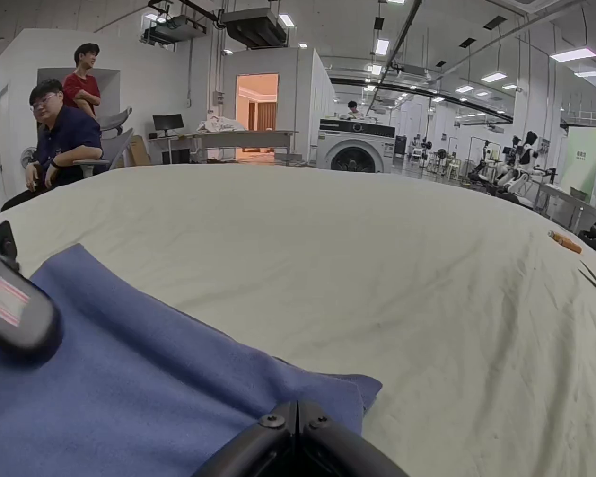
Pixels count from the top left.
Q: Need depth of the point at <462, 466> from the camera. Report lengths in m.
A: 0.08
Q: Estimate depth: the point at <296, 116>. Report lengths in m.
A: 6.54
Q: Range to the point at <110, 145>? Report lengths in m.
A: 1.51
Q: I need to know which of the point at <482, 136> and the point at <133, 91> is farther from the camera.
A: point at <482, 136>
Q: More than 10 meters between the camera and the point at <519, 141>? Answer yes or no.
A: No
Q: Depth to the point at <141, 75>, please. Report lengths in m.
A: 4.64
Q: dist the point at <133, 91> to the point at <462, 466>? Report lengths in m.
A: 6.60
